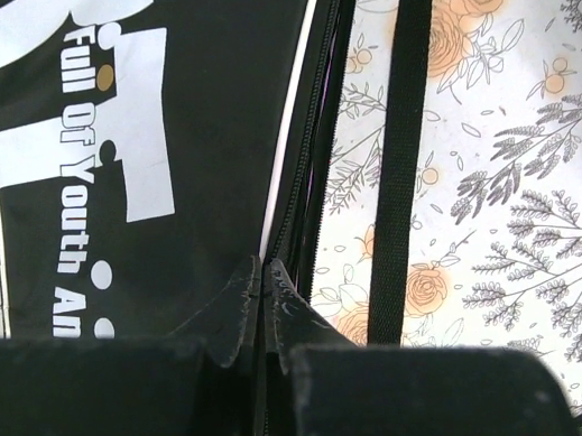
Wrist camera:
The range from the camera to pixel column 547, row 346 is 26.1 centimeters.
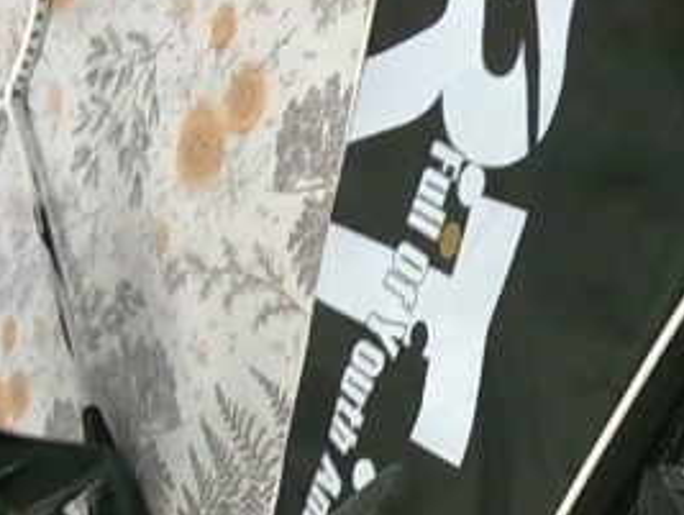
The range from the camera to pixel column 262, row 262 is 44.9 centimeters.
